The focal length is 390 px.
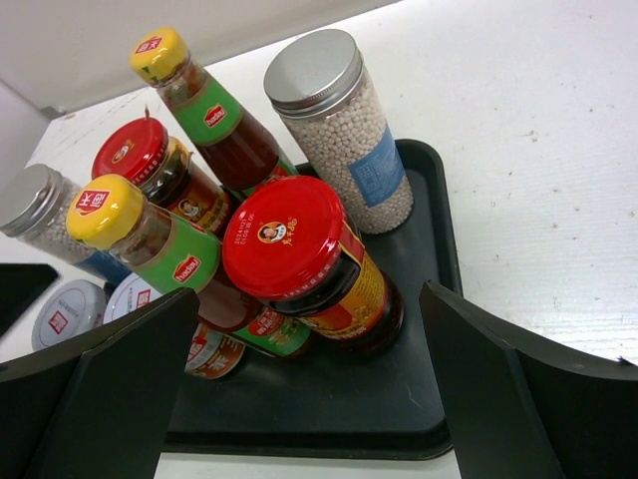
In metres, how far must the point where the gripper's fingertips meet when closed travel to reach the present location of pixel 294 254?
0.034

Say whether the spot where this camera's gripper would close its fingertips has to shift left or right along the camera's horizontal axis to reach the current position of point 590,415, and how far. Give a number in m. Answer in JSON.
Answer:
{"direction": "right", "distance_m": 0.043}

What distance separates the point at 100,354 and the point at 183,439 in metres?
0.255

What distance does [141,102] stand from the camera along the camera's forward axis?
610 millimetres

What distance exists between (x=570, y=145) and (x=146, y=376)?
32.4 centimetres

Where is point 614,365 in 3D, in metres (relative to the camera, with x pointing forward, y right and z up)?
(0.070, 0.053, -0.022)

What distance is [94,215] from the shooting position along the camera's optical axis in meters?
0.160

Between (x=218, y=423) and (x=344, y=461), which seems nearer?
(x=344, y=461)

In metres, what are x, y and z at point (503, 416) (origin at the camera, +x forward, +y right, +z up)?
(0.082, 0.039, -0.037)

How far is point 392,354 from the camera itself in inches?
10.83

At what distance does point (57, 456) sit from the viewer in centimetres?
7.1

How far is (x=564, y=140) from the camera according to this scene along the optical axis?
299mm

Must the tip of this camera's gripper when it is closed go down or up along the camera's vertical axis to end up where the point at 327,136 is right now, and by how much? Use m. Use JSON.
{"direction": "up", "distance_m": 0.081}

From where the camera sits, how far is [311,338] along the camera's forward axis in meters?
0.293

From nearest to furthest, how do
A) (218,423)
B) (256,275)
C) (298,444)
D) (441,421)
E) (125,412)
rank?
(125,412)
(256,275)
(441,421)
(298,444)
(218,423)

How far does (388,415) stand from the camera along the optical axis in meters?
0.257

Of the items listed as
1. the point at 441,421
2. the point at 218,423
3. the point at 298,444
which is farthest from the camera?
the point at 218,423

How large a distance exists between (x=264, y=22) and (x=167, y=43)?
1.283 ft

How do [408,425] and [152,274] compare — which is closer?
[152,274]

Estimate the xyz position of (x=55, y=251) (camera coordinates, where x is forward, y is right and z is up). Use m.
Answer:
(0.305, -0.209, -0.007)

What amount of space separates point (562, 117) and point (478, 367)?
0.967ft

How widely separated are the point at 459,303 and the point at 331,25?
486mm

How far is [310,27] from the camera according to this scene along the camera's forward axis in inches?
20.64

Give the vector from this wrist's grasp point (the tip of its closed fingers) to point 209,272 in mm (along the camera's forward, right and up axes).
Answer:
(54, -52, 4)

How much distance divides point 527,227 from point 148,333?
0.864 feet

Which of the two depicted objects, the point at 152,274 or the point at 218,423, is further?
the point at 218,423

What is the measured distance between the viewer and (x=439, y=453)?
0.720ft
